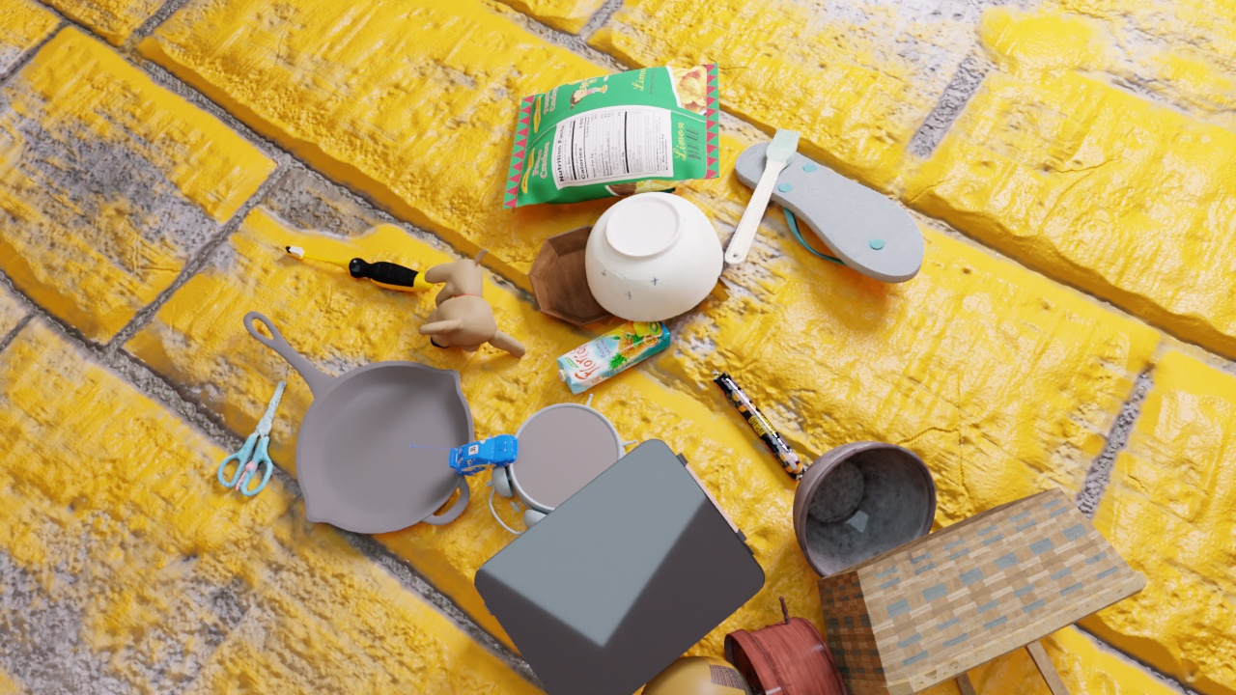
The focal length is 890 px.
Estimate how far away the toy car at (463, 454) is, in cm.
89.8
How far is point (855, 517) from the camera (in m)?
0.824
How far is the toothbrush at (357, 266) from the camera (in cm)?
104.8
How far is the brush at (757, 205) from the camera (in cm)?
101.7
